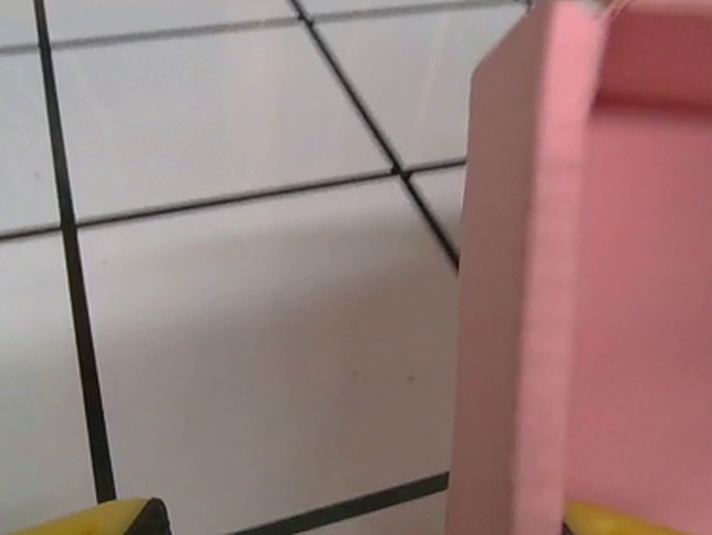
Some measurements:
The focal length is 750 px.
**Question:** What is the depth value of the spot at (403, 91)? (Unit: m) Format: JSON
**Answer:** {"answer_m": 0.266}

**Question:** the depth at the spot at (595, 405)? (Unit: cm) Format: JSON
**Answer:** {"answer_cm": 12.3}

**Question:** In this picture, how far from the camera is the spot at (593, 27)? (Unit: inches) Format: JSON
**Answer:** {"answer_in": 3.2}

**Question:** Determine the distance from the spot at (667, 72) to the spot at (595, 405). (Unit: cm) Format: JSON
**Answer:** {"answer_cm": 5.3}

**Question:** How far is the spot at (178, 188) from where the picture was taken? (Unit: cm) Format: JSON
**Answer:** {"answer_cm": 21.9}

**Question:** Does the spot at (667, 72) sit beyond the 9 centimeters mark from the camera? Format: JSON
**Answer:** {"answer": true}

